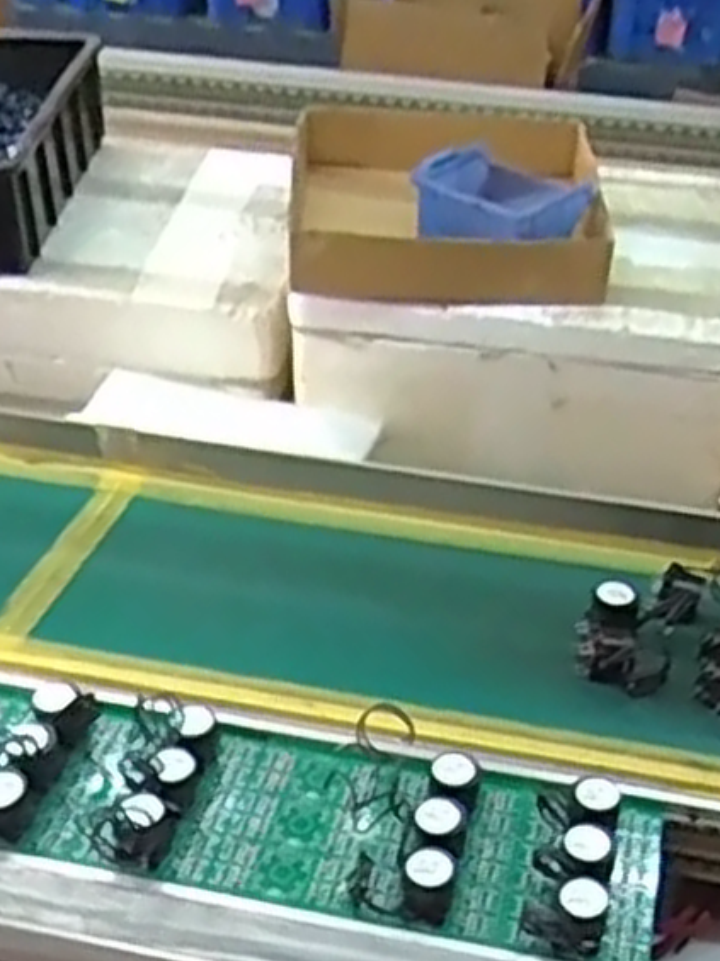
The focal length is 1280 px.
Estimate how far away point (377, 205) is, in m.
0.892
